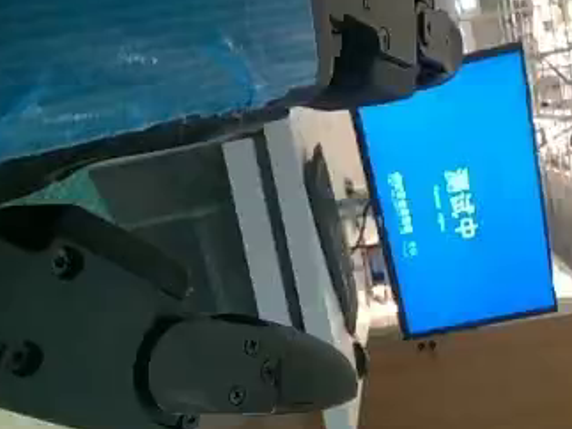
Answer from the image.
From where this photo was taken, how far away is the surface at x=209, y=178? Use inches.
62.4 in.
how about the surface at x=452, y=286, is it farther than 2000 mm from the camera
No.
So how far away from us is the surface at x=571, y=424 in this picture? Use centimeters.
375.3 cm.
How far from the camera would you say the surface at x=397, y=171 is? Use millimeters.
1479 mm.
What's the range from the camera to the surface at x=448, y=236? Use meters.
1.508 m.
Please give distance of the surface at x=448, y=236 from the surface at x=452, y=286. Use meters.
0.119 m.
